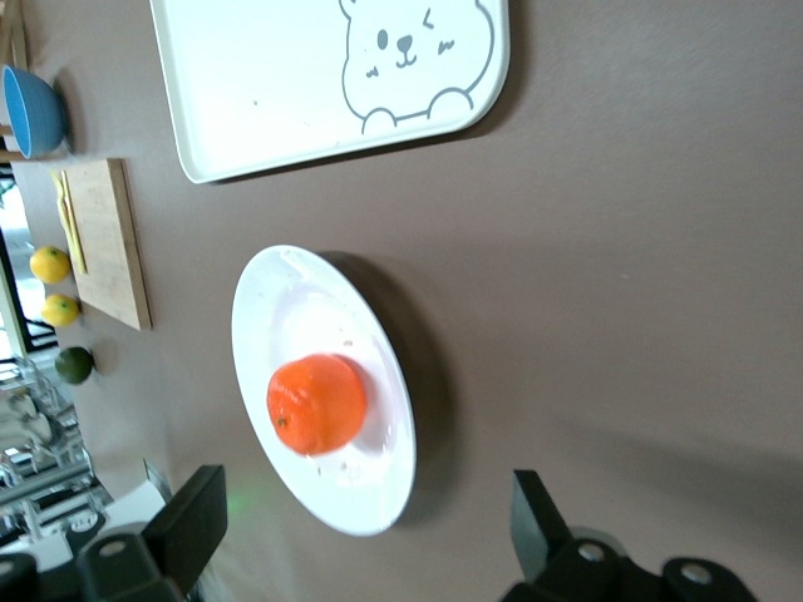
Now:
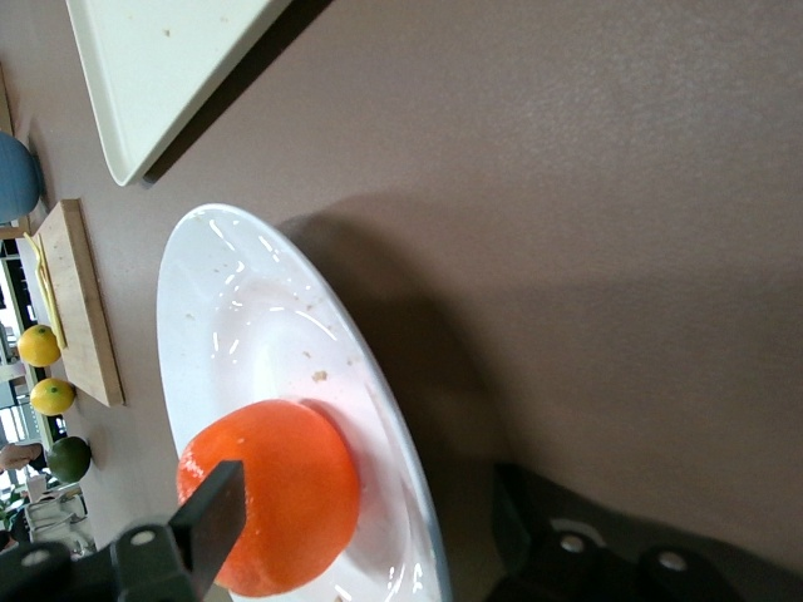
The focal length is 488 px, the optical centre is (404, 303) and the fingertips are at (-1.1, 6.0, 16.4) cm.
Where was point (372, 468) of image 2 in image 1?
[375, 396]
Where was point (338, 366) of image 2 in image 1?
[360, 340]
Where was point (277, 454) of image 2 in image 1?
[329, 385]
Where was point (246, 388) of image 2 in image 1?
[292, 340]
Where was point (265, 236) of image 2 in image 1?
[324, 268]
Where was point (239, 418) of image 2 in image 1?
[305, 364]
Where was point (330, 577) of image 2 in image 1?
[342, 452]
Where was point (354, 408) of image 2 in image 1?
[368, 363]
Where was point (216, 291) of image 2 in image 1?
[281, 286]
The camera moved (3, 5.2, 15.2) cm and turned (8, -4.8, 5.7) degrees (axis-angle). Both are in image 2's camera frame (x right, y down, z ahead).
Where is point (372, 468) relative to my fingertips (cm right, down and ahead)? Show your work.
Same point in image 1: (375, 396)
Lens distortion: small
Corrected for the turn = (375, 396) rotated by (-8, 4.8, -5.7) degrees = (429, 469)
Shift in x = 429 - 372 = 57 px
Pixels from centre = 429 - 404 = 25 px
Depth = (focal length * move right - pixels from centre * move ahead) / shift = (488 * 3 - 25 * 15.2) / 57 = (1464 - 380) / 57 = 1084 / 57 = 19.0 cm
Right of the camera = (x - centre x) * depth / focal length = (372 - 404) * 19.0 / 488 = -1.2 cm
Down from the camera = (y - centre y) * depth / focal length = (468 - 303) * 19.0 / 488 = 6.4 cm
Offset = (right, down, depth) - fingertips = (-1.2, 6.4, 19.0) - (-1.1, 6.0, 16.4) = (-0.1, 0.4, 2.6) cm
Between the fingers? no
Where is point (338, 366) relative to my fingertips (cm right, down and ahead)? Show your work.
Same point in image 1: (360, 340)
Lens distortion: small
Corrected for the turn = (360, 340) rotated by (-8, 4.8, -5.7) degrees = (408, 412)
Shift in x = 408 - 338 = 70 px
Pixels from centre = 408 - 404 = 4 px
Depth = (focal length * move right - pixels from centre * move ahead) / shift = (488 * 3 - 4 * 15.2) / 70 = (1464 - 60.8) / 70 = 1403.2 / 70 = 20.0 cm
Right of the camera = (x - centre x) * depth / focal length = (338 - 404) * 20.0 / 488 = -2.7 cm
Down from the camera = (y - centre y) * depth / focal length = (366 - 303) * 20.0 / 488 = 2.6 cm
Offset = (right, down, depth) - fingertips = (-2.7, 2.6, 20.0) - (-1.1, 6.0, 16.4) = (-1.6, -3.4, 3.6) cm
Between the fingers? no
